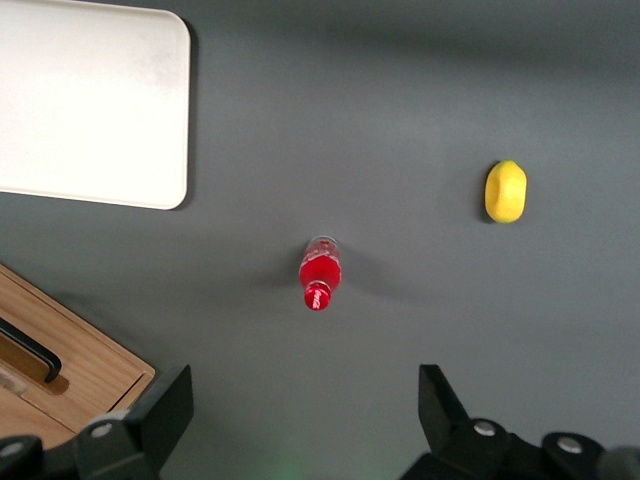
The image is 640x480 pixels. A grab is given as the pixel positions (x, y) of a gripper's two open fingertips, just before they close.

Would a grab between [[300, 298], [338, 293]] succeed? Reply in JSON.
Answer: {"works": true}

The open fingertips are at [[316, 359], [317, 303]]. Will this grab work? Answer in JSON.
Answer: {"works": false, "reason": "finger_hits_object"}

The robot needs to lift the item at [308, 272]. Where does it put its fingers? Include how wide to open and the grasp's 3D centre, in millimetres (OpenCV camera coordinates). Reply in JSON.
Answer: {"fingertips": [[288, 294], [346, 279]], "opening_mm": 69, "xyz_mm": [-8, 53, 437]}

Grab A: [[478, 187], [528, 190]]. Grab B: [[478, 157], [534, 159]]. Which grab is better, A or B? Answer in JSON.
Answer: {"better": "A", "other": "slips"}

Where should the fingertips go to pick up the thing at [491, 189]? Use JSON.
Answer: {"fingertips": [[476, 184], [529, 197]]}

